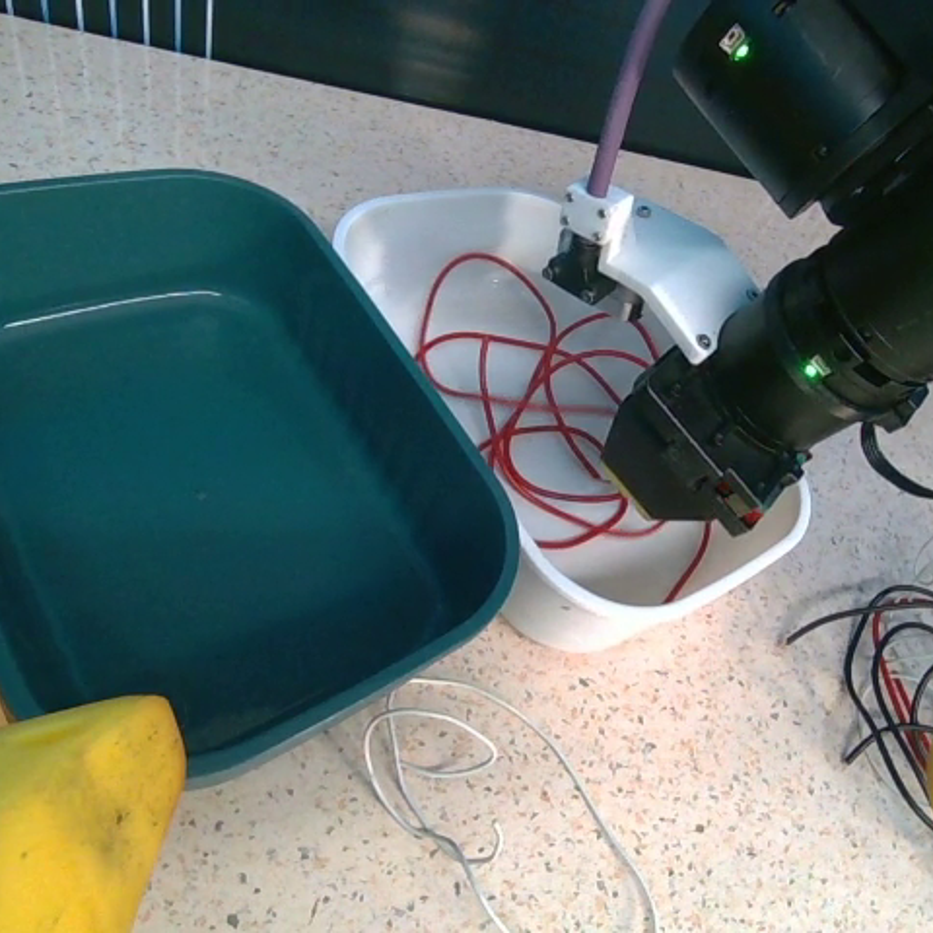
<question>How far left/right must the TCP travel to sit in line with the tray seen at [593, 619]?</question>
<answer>right 15 millimeters</answer>
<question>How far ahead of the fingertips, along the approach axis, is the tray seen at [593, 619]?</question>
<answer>159 millimeters</answer>
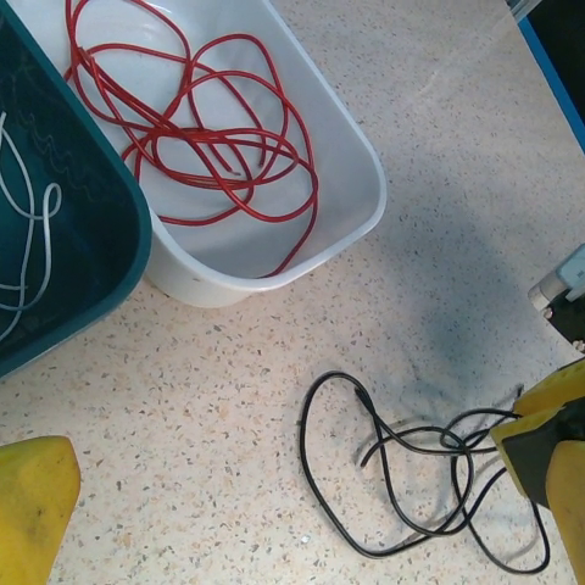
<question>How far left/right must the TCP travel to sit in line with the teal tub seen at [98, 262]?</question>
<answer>left 111 millimeters</answer>
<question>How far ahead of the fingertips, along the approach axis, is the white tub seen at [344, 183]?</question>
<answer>253 millimeters</answer>
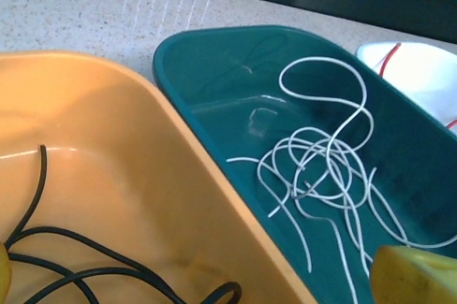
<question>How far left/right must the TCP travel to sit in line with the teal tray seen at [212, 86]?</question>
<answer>right 17 millimeters</answer>
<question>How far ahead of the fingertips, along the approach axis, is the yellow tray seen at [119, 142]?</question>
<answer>117 millimeters</answer>
